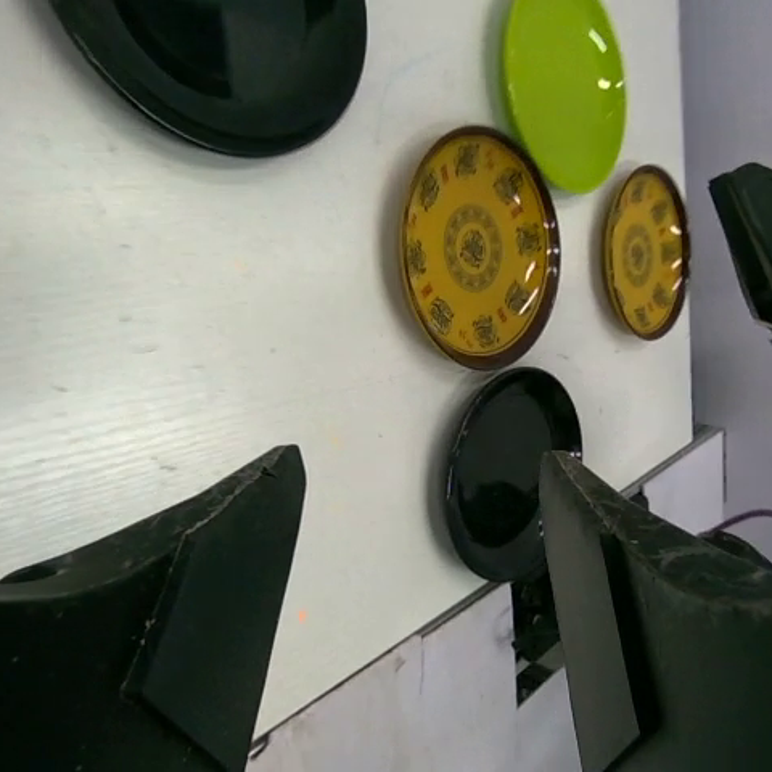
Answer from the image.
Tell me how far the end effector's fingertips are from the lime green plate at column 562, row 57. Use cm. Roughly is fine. About 41 centimetres
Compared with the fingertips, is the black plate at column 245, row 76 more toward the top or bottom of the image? Top
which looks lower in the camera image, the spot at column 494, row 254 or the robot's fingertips The robot's fingertips
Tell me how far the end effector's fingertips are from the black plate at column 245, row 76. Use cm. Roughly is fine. About 22 centimetres
